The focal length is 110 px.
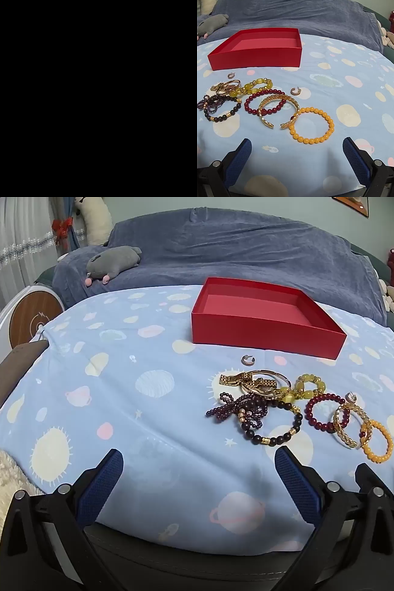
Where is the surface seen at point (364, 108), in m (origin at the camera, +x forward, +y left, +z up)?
(0.192, -0.135, -0.016)

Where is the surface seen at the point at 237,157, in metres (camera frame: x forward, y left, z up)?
(0.076, 0.049, -0.048)

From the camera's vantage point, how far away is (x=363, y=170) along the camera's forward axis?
2.35 inches

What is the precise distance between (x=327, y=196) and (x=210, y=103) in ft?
0.756

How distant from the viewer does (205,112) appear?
0.147 meters

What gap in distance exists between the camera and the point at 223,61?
23.3 cm

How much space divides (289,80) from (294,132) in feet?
0.374

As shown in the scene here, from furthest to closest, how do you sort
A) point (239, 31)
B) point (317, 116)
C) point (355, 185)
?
1. point (239, 31)
2. point (317, 116)
3. point (355, 185)

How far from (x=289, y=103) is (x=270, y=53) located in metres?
0.124

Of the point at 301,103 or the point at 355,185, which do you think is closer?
the point at 355,185

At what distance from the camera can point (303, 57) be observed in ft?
1.009

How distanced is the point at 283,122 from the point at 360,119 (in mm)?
131

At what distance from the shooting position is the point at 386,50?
35.77 inches

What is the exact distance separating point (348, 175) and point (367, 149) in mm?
52

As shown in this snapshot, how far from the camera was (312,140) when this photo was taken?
0.141 m

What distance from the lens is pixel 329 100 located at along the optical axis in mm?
198

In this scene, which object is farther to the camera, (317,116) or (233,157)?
(317,116)

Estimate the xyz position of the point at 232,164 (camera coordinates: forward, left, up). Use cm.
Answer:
(6.5, 4.8, -4.8)

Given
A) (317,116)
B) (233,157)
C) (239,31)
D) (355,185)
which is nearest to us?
(233,157)

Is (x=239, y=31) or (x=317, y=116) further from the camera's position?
(x=239, y=31)

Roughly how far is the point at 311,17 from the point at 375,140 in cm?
128.3

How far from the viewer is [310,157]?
12.6 cm

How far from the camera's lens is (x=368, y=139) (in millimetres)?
145
